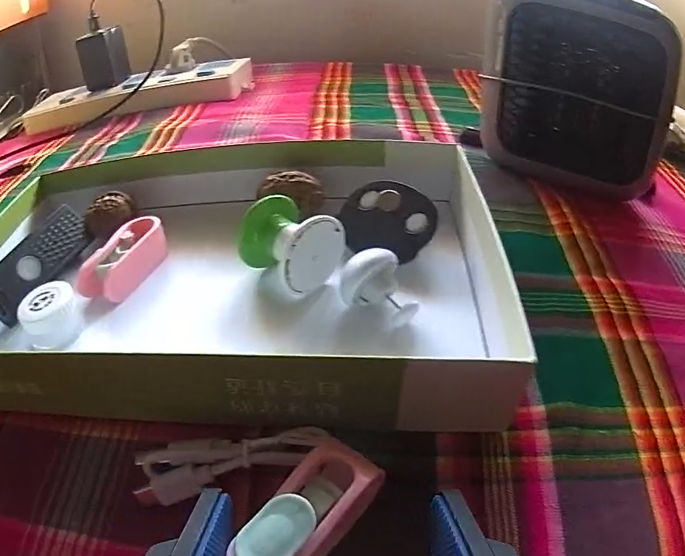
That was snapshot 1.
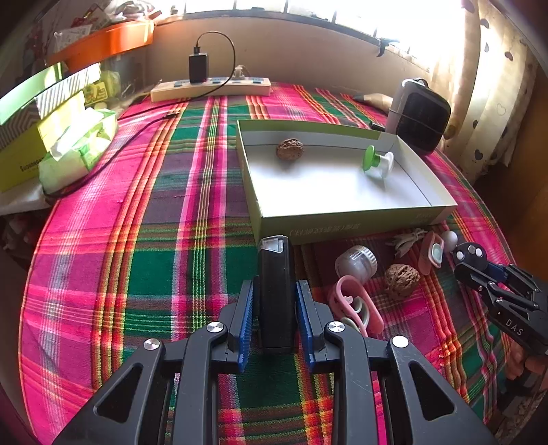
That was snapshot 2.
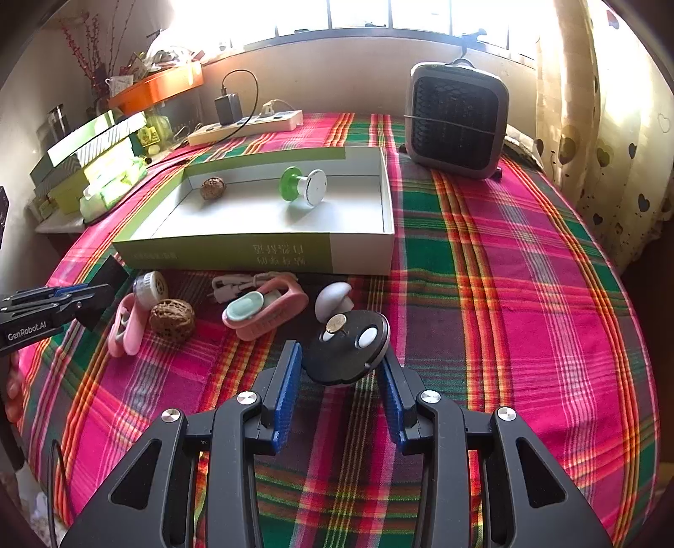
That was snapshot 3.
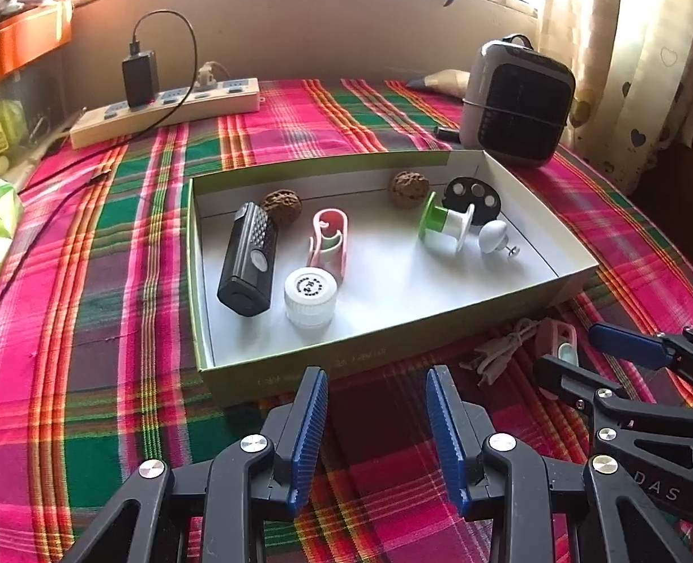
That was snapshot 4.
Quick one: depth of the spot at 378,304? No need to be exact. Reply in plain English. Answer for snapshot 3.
It's roughly 6 inches from the lens.
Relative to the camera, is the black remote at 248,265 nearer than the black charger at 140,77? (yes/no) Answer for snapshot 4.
yes
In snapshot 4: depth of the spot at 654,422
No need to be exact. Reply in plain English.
It's 3 inches away.
